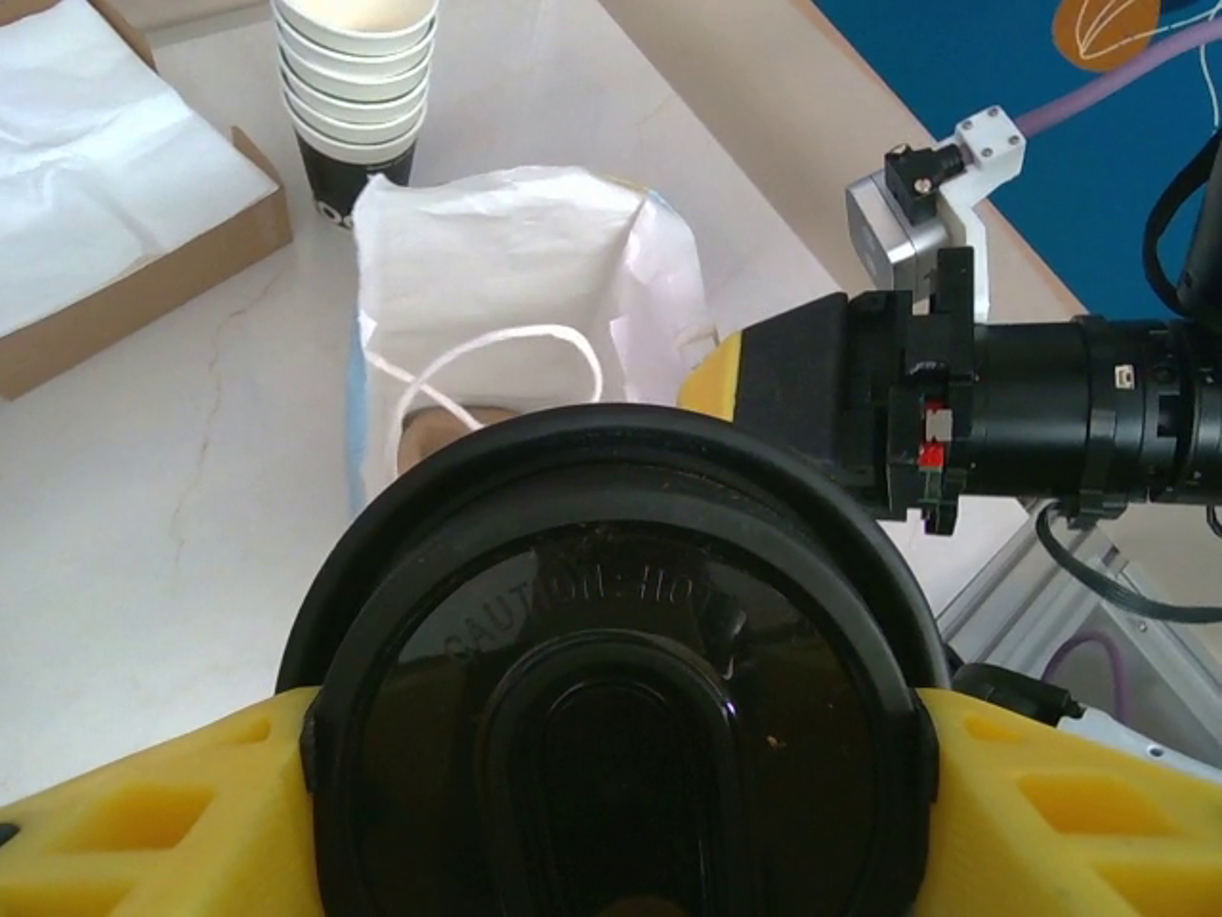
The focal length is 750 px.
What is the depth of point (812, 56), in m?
0.638
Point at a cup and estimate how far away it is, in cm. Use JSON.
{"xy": [354, 27], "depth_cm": 41.2}
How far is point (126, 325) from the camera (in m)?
0.475
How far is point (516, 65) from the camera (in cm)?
66.5
